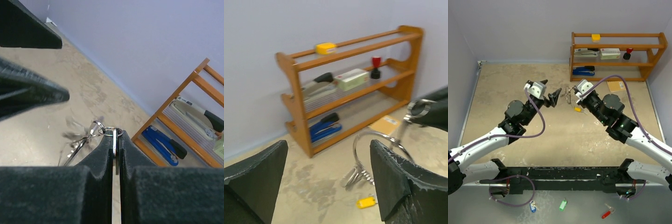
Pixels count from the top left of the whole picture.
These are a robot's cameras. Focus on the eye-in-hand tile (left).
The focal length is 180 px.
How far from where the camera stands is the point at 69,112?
563 mm

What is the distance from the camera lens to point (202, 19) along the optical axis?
49.6 centimetres

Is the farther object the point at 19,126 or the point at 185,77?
the point at 185,77

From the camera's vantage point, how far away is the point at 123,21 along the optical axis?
0.64 meters

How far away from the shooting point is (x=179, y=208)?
0.03m

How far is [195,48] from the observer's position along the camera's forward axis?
0.54 m

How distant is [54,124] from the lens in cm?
51.8

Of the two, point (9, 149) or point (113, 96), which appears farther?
point (113, 96)

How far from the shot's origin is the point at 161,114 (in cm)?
46.7

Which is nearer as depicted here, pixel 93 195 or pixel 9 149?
pixel 93 195

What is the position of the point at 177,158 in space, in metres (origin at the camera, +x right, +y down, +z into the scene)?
(0.215, 0.154, 0.591)

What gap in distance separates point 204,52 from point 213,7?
11.6 centimetres

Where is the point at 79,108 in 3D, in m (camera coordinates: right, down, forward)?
(-0.102, -0.010, 0.586)

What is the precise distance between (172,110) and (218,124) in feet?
0.40

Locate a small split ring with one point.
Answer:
(111, 131)

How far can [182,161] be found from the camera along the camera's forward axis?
2.014 feet

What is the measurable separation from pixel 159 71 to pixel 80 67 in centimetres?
29.6

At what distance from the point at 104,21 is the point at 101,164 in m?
0.70
